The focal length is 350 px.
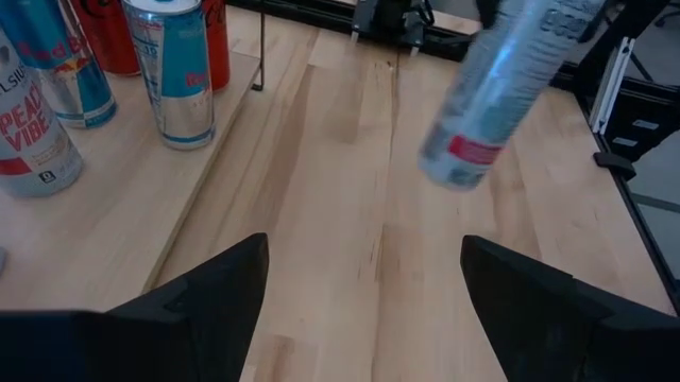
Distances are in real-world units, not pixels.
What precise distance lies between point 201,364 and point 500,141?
24.2 centimetres

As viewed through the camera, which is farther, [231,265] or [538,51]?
[538,51]

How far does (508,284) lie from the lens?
85 mm

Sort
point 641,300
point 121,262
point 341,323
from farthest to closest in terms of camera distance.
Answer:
point 641,300, point 341,323, point 121,262

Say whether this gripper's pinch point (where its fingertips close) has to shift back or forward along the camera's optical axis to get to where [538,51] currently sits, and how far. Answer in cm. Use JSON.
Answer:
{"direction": "forward", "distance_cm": 10.0}

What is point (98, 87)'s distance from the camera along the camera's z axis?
30.7 cm

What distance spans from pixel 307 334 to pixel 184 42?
249 millimetres

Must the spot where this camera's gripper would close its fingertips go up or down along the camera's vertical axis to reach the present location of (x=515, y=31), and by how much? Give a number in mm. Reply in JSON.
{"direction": "up", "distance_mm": 120}

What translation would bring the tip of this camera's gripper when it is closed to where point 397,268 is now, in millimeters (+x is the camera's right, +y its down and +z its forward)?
(45, 56, 235)

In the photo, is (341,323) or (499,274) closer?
(499,274)

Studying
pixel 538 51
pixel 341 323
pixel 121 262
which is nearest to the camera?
pixel 538 51

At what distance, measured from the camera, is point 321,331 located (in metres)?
0.295

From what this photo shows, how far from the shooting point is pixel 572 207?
1.461 ft

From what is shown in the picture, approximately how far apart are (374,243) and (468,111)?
0.169 metres

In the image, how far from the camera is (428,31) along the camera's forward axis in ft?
2.054

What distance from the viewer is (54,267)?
0.244m

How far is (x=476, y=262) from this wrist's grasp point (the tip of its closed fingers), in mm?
30

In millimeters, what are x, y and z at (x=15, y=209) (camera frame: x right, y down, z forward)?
(-253, 12, 263)

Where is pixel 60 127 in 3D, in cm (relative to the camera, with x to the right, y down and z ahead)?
(-21.5, -5.1, 25.9)

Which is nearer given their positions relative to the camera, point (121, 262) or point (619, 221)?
point (121, 262)

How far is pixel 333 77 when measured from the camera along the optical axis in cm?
51.7

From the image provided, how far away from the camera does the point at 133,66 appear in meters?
0.362

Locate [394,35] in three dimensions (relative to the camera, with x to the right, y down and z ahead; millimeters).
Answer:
(89, -272, 586)

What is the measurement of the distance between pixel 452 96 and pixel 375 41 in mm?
406

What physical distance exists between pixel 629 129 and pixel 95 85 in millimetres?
852

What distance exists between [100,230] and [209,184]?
0.380 feet

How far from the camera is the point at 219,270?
74mm
